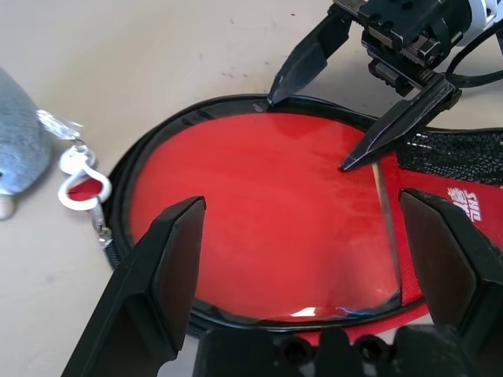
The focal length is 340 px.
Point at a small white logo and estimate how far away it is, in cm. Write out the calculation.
Position in the image: (464, 199)
Opposite edges: (452, 187), (480, 214)
Size in pixels = √((480 − 452)² + (214 − 187)²) = 39 px
Physical size ≈ 2.2 cm
Depth = focal length × physical size / size in pixels = 340 × 2.2 / 39 = 19.2 cm
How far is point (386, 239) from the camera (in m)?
0.20
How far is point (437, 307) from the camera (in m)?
0.09
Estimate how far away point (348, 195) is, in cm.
21.6
